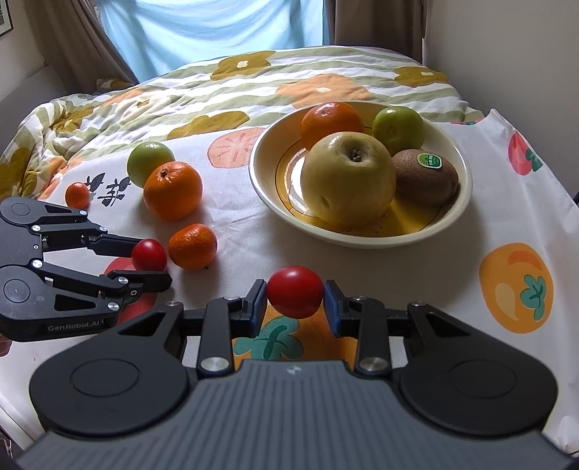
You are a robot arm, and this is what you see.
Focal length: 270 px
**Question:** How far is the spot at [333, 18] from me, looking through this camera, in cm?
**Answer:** 110.9 centimetres

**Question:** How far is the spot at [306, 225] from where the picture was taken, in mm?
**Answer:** 179 millimetres

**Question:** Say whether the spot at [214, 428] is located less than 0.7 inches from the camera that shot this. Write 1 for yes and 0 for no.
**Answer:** 0

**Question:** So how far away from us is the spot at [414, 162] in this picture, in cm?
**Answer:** 19.9 centimetres

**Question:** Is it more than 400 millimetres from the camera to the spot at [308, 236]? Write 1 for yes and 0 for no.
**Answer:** 0

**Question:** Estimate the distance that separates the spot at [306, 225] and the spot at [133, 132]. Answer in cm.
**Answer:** 89.8 centimetres

